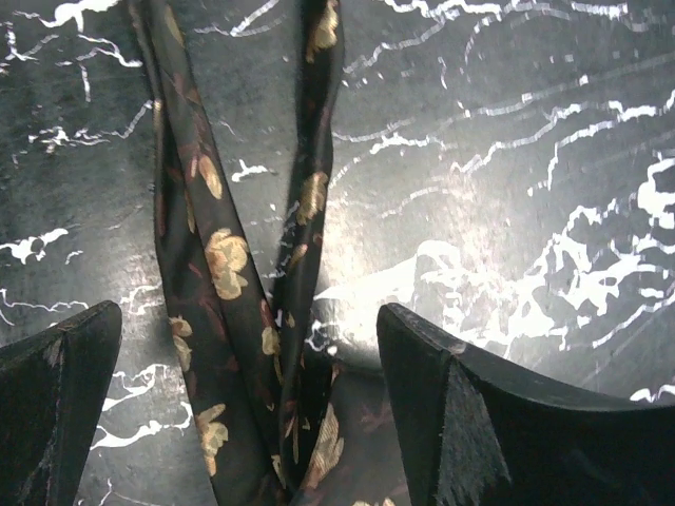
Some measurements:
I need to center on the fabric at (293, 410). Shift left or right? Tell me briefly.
Confirmed: right.
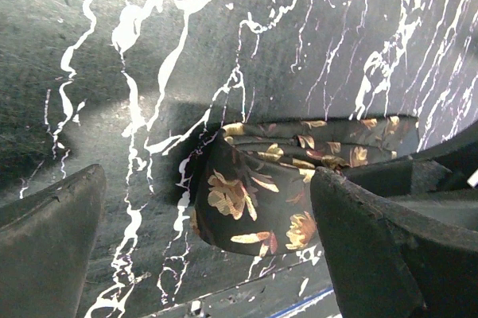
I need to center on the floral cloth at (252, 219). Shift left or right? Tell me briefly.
Confirmed: right.
